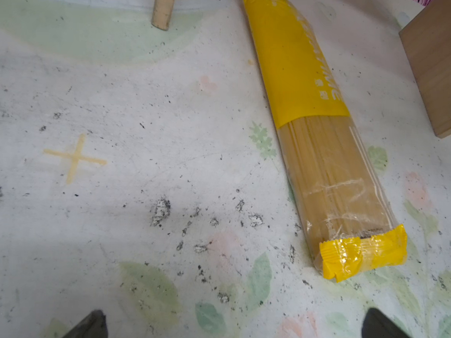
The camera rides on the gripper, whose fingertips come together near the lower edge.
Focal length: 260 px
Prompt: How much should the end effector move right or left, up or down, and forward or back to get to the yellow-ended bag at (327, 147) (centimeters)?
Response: 7.9 cm to the right / 1.2 cm up / 14.3 cm forward

